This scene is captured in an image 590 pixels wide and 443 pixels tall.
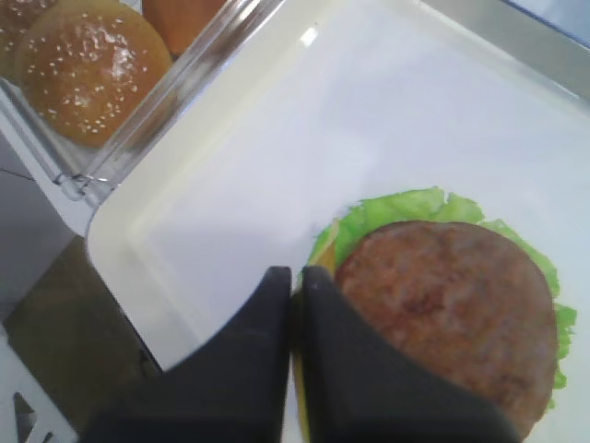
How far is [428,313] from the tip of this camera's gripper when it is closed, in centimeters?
7.9

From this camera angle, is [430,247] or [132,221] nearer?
[430,247]

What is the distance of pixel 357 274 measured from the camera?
0.193 metres

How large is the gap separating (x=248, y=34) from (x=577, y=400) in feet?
0.826

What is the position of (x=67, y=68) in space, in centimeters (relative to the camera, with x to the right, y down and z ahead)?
(-13.5, -8.1, 26.6)

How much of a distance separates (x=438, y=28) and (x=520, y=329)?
0.563 ft

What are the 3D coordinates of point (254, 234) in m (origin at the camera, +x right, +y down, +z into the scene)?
(-0.025, 0.016, 0.264)

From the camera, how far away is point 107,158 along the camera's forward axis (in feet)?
0.849

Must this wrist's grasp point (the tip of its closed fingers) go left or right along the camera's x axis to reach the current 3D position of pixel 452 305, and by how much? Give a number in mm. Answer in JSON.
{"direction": "right", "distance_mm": 61}

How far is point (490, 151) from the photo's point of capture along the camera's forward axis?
9.07 inches

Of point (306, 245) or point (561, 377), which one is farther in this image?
point (306, 245)

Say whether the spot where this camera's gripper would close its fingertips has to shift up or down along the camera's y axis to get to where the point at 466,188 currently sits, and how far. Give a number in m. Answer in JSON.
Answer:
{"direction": "up", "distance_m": 0.035}

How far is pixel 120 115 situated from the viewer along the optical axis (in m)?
0.276

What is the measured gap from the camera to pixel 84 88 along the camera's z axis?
0.269 m

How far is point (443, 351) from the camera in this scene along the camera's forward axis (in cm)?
17.4

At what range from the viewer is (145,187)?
280 millimetres

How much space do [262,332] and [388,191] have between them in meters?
0.173

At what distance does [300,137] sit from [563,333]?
6.49 inches

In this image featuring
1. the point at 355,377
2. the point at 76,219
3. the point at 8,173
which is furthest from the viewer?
the point at 8,173

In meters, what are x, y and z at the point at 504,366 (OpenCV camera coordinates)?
(0.076, 0.058, 0.166)

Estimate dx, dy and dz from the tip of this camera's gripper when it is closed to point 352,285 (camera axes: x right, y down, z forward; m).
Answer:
(0.024, 0.008, 0.069)

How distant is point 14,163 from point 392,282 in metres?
1.130

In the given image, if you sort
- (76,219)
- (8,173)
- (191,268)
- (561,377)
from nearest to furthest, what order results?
(561,377), (191,268), (76,219), (8,173)

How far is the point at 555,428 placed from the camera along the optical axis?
19.4cm

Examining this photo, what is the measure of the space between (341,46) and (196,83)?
90mm

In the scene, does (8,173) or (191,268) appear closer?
(191,268)

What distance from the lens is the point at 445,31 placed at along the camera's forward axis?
10.02 inches
